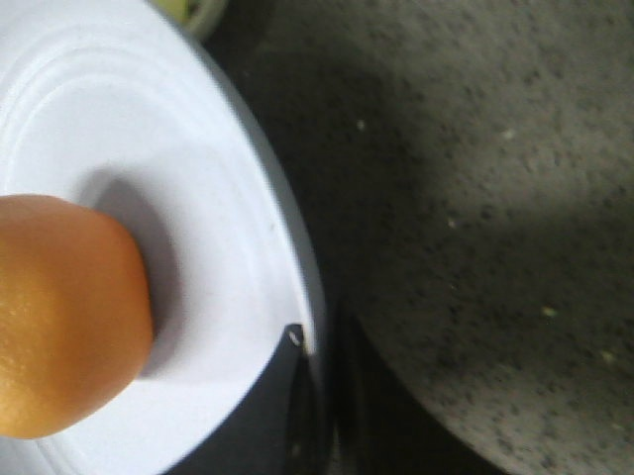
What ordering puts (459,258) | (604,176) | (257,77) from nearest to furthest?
(604,176), (459,258), (257,77)

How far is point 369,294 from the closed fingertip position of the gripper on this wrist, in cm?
4.7

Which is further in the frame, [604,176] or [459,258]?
[459,258]

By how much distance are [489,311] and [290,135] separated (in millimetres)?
87

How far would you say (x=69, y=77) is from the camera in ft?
0.54

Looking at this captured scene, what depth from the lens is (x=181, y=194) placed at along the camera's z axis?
151 millimetres

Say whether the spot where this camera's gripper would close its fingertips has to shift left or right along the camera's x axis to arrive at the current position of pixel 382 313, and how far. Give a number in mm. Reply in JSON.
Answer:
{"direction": "right", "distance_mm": 19}

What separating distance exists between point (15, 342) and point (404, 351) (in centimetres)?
11.0

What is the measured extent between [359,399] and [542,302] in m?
0.08

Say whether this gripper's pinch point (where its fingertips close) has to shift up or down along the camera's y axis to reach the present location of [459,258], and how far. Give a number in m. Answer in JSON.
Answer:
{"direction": "up", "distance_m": 0.022}

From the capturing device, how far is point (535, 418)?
5.41 inches

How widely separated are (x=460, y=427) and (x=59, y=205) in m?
0.14

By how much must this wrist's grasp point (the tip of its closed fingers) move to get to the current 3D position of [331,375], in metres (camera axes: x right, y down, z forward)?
(0.000, -0.002, -0.019)

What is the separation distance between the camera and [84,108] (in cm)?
16.5

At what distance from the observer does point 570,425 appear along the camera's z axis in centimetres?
13.3

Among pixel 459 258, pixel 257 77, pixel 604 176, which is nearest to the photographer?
pixel 604 176

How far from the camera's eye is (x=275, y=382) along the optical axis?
0.283 ft

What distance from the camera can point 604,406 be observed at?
5.04 inches

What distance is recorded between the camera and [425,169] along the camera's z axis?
0.483ft

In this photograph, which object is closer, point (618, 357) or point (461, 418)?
point (618, 357)

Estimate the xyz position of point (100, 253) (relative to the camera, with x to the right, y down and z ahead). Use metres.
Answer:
(-0.064, 0.008, 0.147)

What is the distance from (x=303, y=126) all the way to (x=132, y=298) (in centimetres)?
7.9

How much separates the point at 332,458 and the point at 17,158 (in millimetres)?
167

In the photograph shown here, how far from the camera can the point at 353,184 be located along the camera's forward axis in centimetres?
16.0

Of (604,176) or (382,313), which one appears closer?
(604,176)

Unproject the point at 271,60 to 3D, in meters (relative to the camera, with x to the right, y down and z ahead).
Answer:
(-0.015, -0.059, 0.173)

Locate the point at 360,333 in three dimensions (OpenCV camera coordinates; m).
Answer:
(0.010, 0.023, 0.106)
